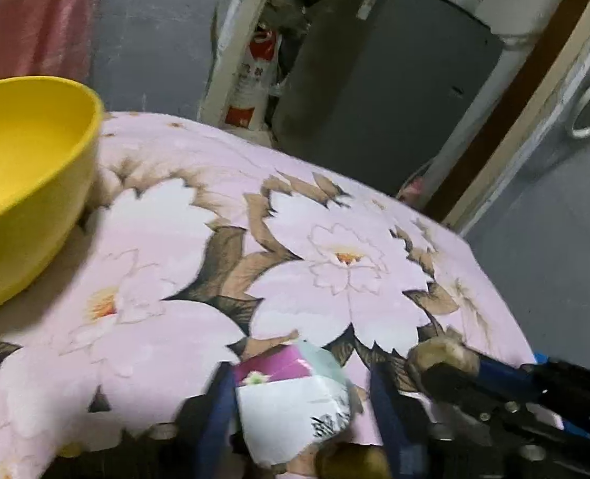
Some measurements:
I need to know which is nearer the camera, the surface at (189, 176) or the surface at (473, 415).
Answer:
the surface at (473, 415)
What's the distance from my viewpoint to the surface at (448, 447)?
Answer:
around 6.1cm
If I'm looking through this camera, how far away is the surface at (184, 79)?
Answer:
around 47.2cm
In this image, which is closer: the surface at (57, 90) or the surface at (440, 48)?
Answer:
the surface at (57, 90)
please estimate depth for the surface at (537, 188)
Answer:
around 71.9cm
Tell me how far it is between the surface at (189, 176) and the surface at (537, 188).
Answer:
around 92.7cm
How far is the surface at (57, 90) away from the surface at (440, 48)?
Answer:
around 104.0cm
